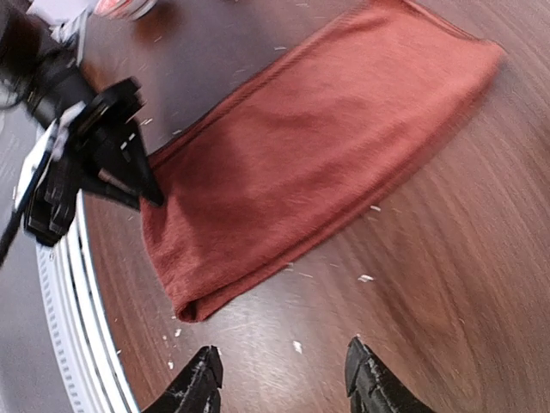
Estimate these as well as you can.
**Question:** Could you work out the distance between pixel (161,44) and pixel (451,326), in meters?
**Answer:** 0.437 m.

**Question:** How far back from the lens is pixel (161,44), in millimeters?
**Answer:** 328 mm.

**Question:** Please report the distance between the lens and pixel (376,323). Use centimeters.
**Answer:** 17.9 cm.

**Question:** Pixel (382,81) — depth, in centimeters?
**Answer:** 21.9 cm.

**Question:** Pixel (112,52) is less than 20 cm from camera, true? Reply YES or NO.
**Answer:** NO.

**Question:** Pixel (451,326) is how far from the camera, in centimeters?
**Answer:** 16.2 cm.

